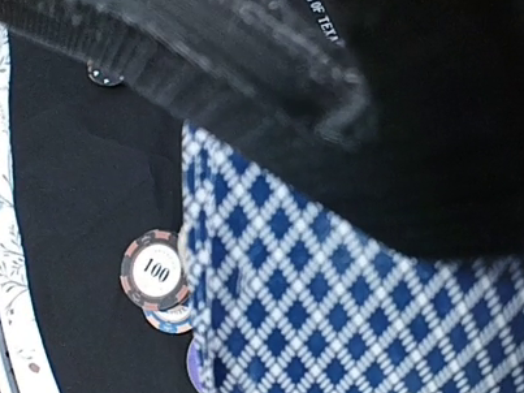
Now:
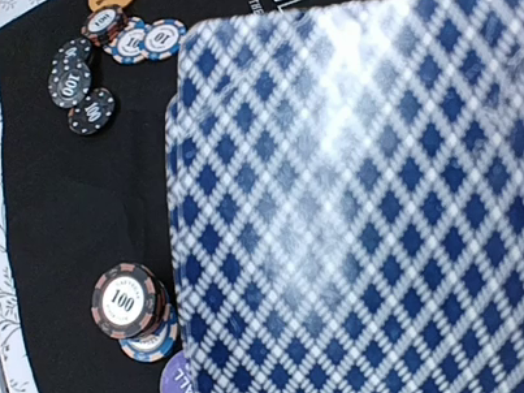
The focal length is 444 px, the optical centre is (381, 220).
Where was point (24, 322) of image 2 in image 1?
[32, 285]
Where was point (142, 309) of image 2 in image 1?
[179, 280]
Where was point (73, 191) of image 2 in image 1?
[92, 146]
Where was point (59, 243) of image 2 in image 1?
[75, 202]
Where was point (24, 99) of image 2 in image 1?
[36, 41]
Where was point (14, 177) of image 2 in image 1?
[24, 125]
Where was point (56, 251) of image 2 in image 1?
[71, 210]
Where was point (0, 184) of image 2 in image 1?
[7, 132]
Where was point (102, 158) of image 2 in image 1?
[125, 112]
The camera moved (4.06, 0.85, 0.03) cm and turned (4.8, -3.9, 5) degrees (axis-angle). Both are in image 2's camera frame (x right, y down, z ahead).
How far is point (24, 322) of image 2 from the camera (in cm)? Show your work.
In image 1: (32, 285)
Lens distortion: too large to triangulate
Estimated depth ~ 21.7 cm
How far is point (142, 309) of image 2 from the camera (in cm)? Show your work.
In image 1: (179, 280)
Lens distortion: too large to triangulate
Estimated depth ~ 19.8 cm
